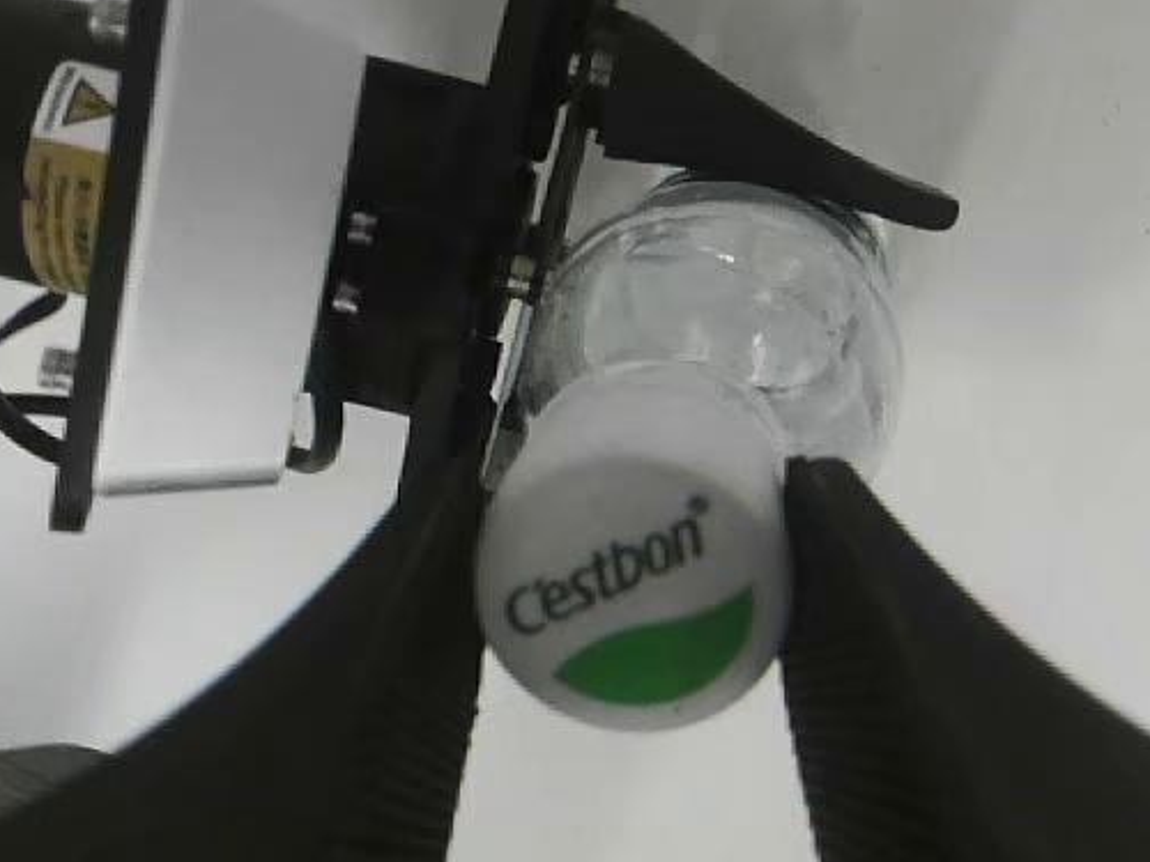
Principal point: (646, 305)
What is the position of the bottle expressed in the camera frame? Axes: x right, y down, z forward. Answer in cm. [1.0, 0.4, 15.9]
